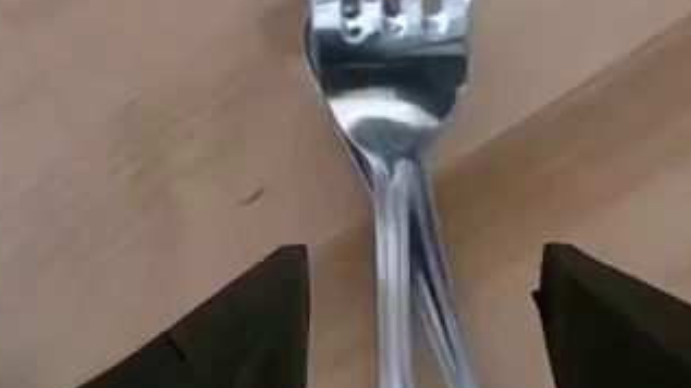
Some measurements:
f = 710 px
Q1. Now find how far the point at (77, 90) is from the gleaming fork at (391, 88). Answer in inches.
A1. About 2.5 in.

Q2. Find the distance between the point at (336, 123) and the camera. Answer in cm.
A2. About 13.8 cm.

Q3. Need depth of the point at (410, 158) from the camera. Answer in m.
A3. About 0.137 m.

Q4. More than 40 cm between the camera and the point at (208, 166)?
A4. No.

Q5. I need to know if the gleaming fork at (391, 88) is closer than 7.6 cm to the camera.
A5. No.

